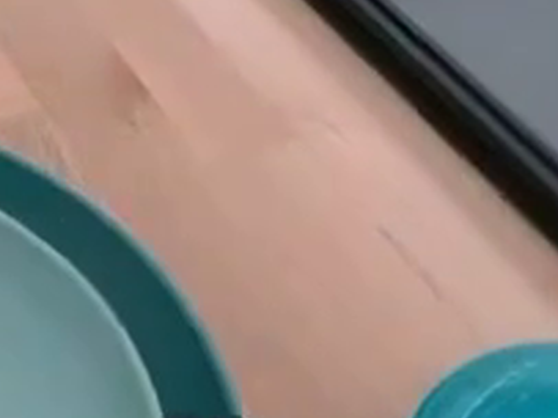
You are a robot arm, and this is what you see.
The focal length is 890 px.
quick check: the point at (435, 23) or the point at (144, 42) closer to cam?
the point at (144, 42)
Range to the point at (463, 199)? Give it in cm.
39.2 cm
please estimate depth for the point at (372, 229)
Give it in cm.
36.4 cm
Estimate the distance between the camera and the point at (355, 301). Give it in cm.
33.5 cm
Please compare the point at (474, 402) and the point at (309, 160) and say which is nearer to the camera.
the point at (474, 402)
Let me check the distance from the point at (355, 301) to the point at (474, 402). Give it in cm.
5.4 cm
I want to know how far the point at (463, 199) is from the point at (435, 23). Give it in cm.
197.1 cm
